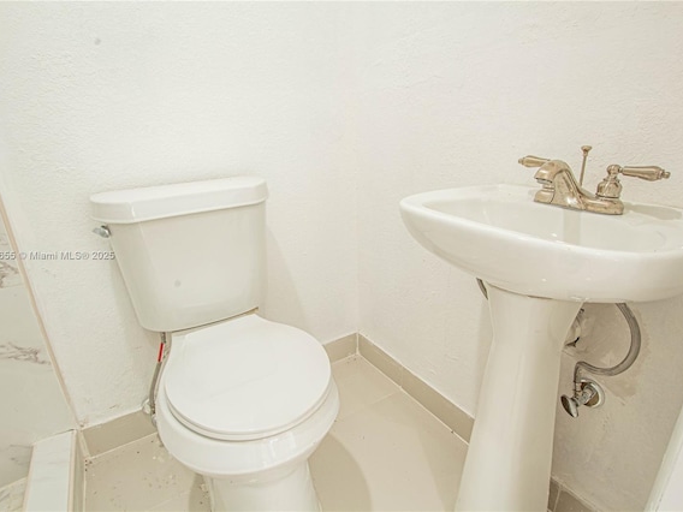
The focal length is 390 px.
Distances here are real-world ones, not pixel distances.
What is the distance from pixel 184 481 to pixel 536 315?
988 mm

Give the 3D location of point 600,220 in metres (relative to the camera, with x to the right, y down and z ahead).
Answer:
(0.43, -0.06, 0.65)

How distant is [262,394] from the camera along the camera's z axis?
743 mm

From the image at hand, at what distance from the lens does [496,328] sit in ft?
2.36

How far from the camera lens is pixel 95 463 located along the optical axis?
3.69 ft

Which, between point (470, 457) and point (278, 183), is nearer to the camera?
point (470, 457)

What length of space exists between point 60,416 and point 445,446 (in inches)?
42.2

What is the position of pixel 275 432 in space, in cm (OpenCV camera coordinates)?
(-11, 30, 68)

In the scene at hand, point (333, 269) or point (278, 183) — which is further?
point (333, 269)

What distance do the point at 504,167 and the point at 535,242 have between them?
0.45 meters

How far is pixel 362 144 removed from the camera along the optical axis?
1277mm

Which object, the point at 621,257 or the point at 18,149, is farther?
the point at 18,149

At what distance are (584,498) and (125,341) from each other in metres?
1.21

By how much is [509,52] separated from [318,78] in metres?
0.58

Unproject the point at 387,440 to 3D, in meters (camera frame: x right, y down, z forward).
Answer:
(0.14, 0.55, 1.17)

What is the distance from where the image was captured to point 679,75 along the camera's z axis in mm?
598

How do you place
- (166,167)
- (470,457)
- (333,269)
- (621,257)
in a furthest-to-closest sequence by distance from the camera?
(333,269), (166,167), (470,457), (621,257)

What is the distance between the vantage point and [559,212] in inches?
27.7

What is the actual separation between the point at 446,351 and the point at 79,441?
107 cm

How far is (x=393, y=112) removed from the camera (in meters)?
1.12

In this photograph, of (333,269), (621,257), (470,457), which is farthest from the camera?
(333,269)

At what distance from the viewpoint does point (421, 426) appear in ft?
3.99

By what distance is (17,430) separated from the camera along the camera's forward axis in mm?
1016
